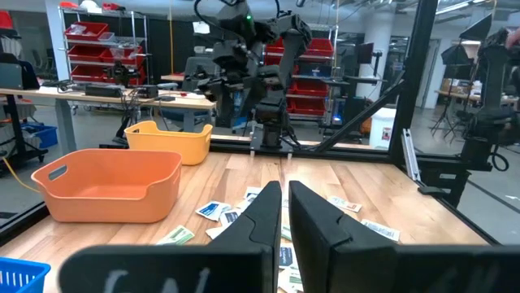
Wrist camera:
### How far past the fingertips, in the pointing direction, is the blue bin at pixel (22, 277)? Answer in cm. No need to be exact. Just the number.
10

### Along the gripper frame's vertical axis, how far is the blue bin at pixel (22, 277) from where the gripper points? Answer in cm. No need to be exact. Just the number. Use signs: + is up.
-15

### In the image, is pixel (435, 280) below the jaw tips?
yes

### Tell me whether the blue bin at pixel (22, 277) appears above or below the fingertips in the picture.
below

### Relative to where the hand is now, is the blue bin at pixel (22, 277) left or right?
left

